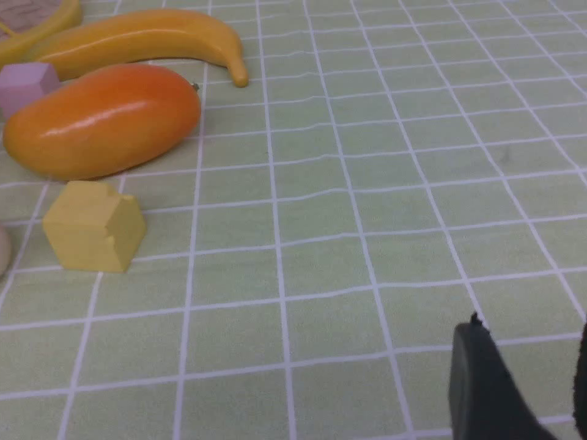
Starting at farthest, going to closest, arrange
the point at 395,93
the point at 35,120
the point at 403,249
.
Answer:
the point at 395,93 > the point at 35,120 > the point at 403,249

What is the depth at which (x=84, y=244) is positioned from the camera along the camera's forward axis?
0.980 ft

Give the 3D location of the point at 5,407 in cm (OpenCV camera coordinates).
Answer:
(-12.9, 8.4, 25.4)

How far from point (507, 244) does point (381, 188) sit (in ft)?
0.281

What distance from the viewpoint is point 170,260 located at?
316 mm

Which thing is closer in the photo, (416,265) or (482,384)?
(482,384)

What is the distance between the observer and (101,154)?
359 millimetres

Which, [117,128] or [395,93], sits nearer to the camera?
[117,128]

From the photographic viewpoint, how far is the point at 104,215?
29.3 centimetres

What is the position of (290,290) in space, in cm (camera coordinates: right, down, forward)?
(-0.1, 3.7, 29.2)

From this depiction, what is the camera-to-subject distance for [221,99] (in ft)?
1.484

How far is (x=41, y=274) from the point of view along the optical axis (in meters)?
0.316

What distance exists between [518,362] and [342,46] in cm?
34.8

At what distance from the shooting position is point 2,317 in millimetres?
294

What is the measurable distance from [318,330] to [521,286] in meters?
0.107

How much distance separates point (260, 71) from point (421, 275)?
0.878 feet

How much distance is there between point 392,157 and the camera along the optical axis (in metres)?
0.374

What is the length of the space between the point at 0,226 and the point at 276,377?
0.178 meters

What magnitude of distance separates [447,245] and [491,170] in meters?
0.078

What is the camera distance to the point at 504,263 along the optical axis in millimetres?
293

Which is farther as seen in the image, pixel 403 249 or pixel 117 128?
pixel 117 128

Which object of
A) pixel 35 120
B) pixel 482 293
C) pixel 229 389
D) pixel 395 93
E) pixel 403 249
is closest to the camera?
pixel 229 389

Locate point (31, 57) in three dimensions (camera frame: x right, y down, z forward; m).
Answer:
(-0.215, -0.134, 0.470)
